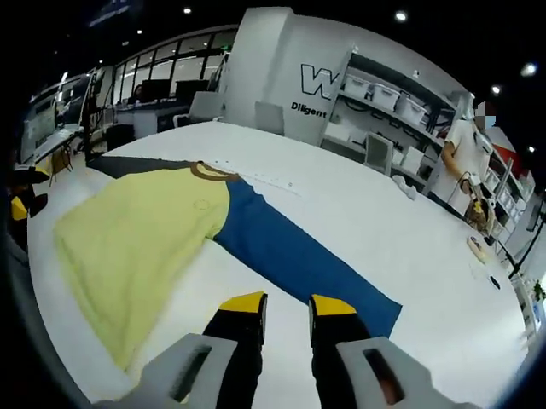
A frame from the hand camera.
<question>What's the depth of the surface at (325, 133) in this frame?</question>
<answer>Maybe 180.9 cm.</answer>
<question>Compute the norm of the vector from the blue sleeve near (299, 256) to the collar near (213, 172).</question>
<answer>About 30.2 cm apart.</answer>
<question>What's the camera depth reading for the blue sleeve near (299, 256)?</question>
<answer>27.5 cm, roughly.</answer>
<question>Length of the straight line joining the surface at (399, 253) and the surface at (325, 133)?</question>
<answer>It comes to 177.2 cm.</answer>
